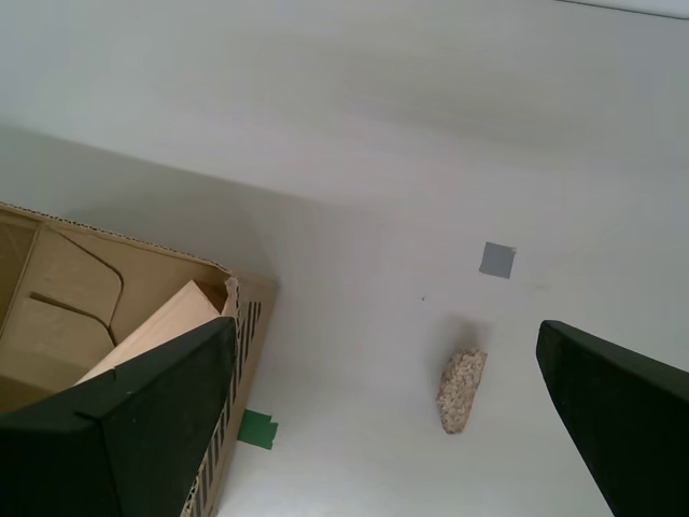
The longest visible dimension of the rock at pixel (463, 372) is 0.065 meters.
The rock at pixel (463, 372) sits 0.301 meters from the camera.
